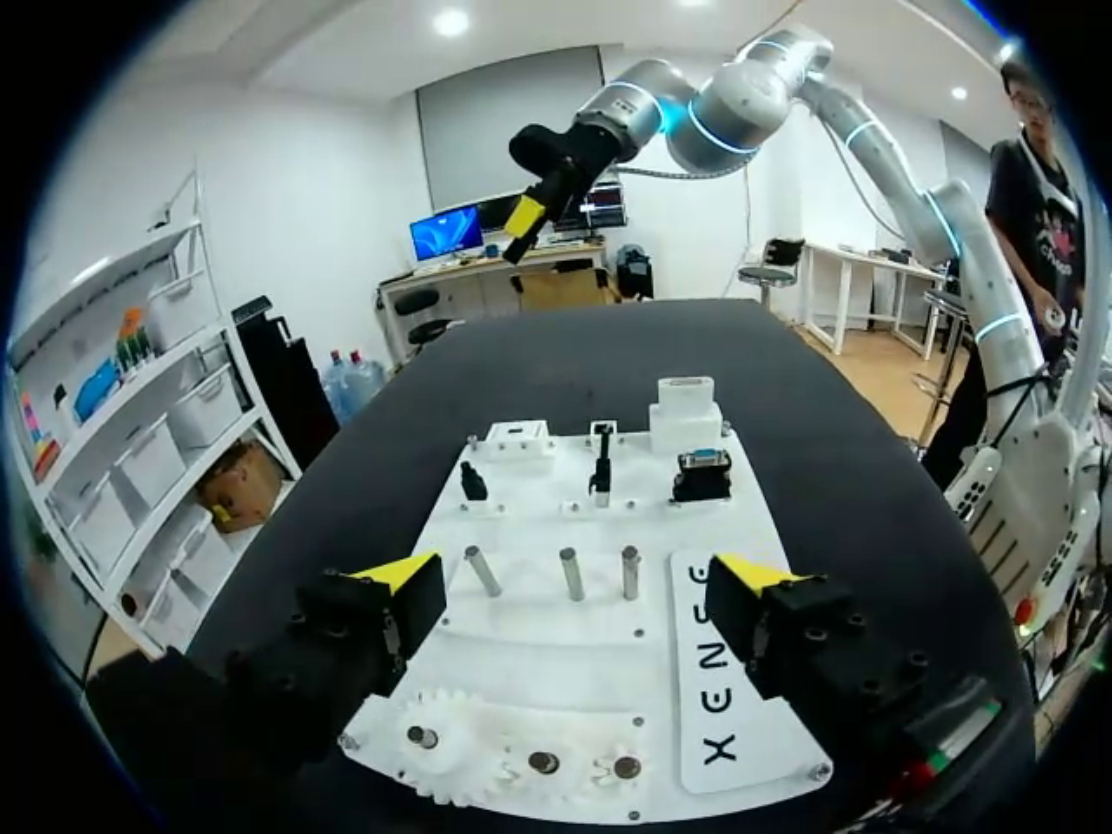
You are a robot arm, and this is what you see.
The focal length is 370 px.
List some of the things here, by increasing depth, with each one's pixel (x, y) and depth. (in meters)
- white assembly board: [574, 668], 0.157 m
- metal peg: [631, 560], 0.166 m
- metal peg: [569, 556], 0.171 m
- metal peg: [473, 555], 0.177 m
- black connector: [475, 489], 0.254 m
- white connector block: [685, 417], 0.287 m
- water bottle: [364, 379], 1.694 m
- computer monitor: [454, 230], 2.576 m

